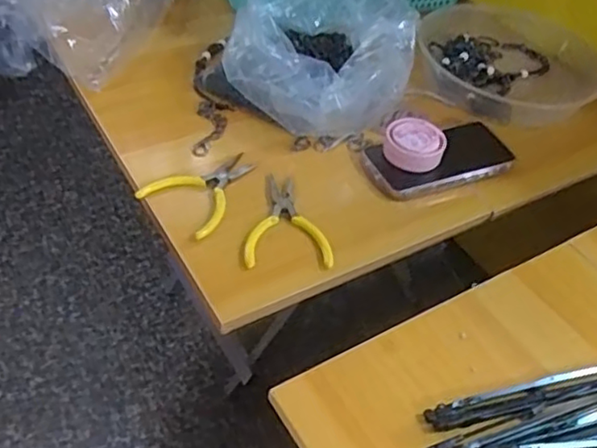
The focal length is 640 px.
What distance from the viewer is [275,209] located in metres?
0.585

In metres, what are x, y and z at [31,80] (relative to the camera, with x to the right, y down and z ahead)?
(-0.599, -0.323, 1.436)

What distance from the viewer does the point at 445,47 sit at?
2.653ft

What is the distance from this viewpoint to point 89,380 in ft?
3.223

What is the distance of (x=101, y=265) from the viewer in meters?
1.133

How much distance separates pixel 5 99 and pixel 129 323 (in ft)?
2.256

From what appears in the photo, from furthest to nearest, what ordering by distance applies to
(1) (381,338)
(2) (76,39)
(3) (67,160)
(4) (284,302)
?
(3) (67,160), (2) (76,39), (4) (284,302), (1) (381,338)

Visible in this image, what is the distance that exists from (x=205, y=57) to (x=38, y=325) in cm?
55.7

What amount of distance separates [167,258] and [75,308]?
0.587 ft

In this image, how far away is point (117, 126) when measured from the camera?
63.8 centimetres

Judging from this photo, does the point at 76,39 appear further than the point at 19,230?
No

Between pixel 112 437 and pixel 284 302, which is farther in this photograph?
pixel 112 437

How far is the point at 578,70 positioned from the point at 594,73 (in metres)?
0.019

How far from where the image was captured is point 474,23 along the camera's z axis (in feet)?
2.758

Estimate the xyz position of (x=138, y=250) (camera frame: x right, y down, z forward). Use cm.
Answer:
(-29.1, 4.9, 116.3)

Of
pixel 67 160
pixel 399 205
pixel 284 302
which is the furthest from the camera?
pixel 67 160

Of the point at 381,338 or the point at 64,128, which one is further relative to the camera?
the point at 64,128

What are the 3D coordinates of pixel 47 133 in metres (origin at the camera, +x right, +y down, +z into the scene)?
(-0.529, -0.191, 1.344)

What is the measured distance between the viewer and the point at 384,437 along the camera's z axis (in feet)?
1.334

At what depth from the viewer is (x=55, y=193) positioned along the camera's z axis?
48.56 inches

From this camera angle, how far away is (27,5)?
743mm

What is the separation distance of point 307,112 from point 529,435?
35.6cm

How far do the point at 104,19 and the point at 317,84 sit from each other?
10.23 inches
